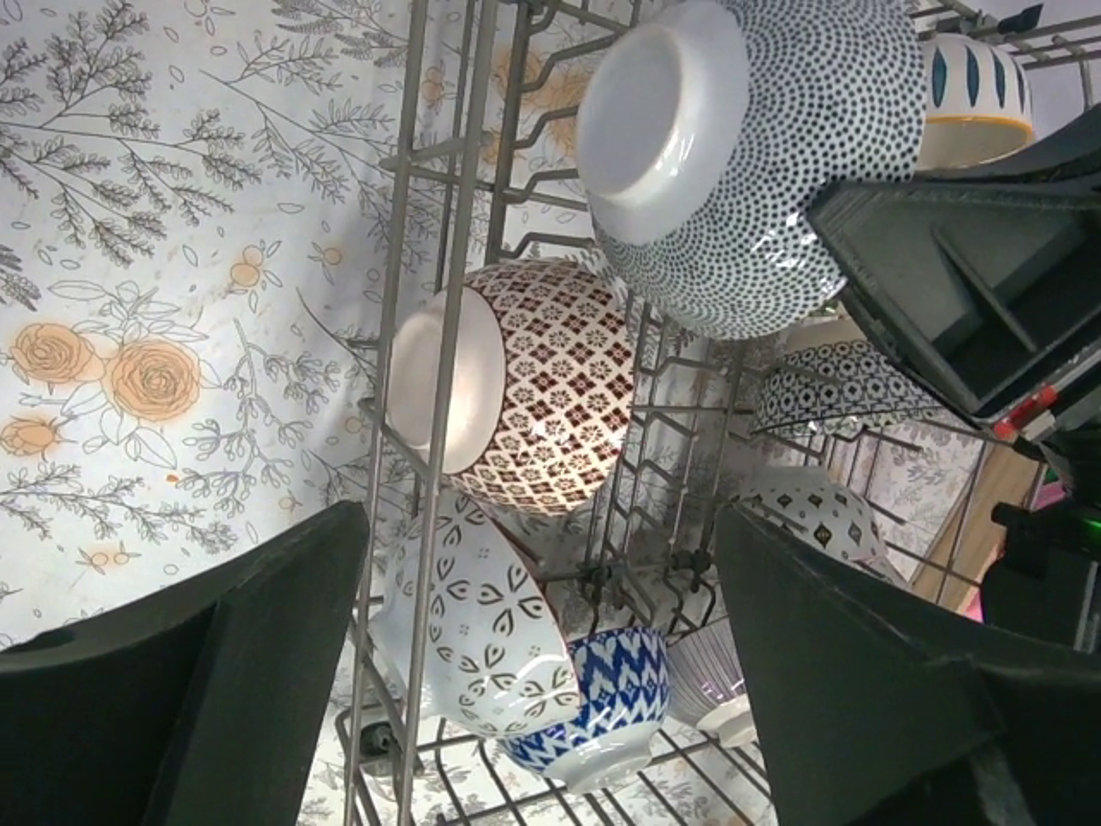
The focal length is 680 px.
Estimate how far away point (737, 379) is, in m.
0.477
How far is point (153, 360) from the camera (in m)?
0.317
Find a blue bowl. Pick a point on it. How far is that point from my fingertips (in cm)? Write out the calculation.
Where the fingertips would meet: at (532, 507), depth ≈ 14.9 cm
Blue bowl: at (590, 752), depth ≈ 34.5 cm
Ahead = object depth - fingertip depth = 34.5 - 14.9 = 19.6 cm
Right of the fingertips ≈ 2.5 cm
Down from the fingertips ≈ 15.1 cm
Straight-line distance = √(ahead² + right² + down²) = √(19.6² + 2.5² + 15.1²) = 24.9 cm
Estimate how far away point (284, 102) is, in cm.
31.3
